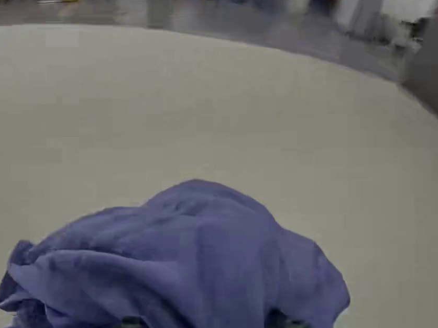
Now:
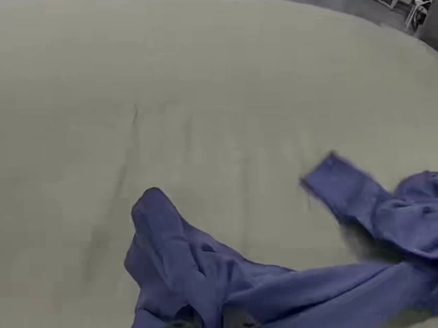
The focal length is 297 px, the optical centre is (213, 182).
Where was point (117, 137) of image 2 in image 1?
[109, 174]
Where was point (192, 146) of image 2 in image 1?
[166, 186]
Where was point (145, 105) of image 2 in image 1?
[134, 149]
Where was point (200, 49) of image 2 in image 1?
[187, 101]
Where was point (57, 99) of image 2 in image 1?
[64, 137]
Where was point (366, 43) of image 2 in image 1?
[344, 94]
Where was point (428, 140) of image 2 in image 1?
[381, 187]
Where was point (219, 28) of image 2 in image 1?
[207, 80]
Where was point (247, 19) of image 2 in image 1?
[234, 71]
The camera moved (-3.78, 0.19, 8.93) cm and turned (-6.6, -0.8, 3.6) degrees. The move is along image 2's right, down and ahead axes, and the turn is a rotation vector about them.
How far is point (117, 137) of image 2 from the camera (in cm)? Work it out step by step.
Match in image 1: (109, 174)
Lens distortion: small
With the camera's turn undone = (109, 174) rotated by (6.6, 0.8, -3.6) degrees = (111, 146)
Shift in y = 146 - 137 = 9 px, too small to triangulate
Estimated depth: about 32.8 cm
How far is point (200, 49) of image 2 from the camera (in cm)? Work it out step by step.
Match in image 1: (187, 101)
Lens distortion: too large to triangulate
Estimated depth: about 51.0 cm
